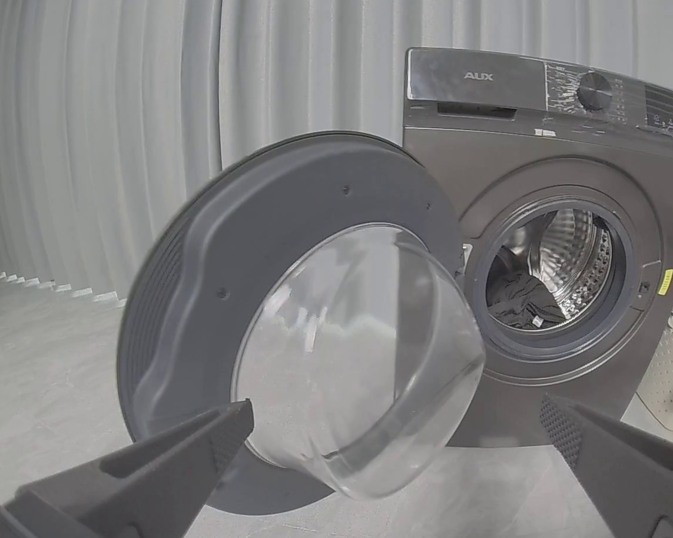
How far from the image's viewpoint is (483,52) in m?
0.353

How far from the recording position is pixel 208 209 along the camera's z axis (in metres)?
0.205

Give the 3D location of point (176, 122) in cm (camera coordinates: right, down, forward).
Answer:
(-60.9, -52.8, 101.7)

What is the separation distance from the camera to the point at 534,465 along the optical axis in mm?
570

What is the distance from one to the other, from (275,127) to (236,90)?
19.2 cm

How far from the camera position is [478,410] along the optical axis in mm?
593

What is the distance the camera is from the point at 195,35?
878 mm

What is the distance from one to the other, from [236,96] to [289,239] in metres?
0.964

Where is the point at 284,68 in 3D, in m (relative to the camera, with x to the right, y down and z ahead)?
(-0.195, -0.656, 0.896)

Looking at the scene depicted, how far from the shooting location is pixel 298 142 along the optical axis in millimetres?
235

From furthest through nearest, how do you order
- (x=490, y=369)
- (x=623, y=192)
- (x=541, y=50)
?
1. (x=541, y=50)
2. (x=490, y=369)
3. (x=623, y=192)

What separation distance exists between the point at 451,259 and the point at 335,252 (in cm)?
22.0

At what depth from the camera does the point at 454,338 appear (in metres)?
0.306

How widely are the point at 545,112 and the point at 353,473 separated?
0.515m

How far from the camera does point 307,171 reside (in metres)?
0.228

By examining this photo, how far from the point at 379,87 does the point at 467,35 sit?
12.84 inches

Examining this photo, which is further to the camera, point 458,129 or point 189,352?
point 458,129

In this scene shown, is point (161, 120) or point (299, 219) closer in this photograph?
point (299, 219)

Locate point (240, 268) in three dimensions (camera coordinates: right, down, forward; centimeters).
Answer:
(-6.9, 0.0, 21.8)

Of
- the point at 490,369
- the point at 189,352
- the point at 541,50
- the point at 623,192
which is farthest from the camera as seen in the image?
the point at 541,50

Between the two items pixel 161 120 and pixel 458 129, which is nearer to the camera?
pixel 458 129

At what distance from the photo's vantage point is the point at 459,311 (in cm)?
32.0

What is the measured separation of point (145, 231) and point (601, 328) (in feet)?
5.308
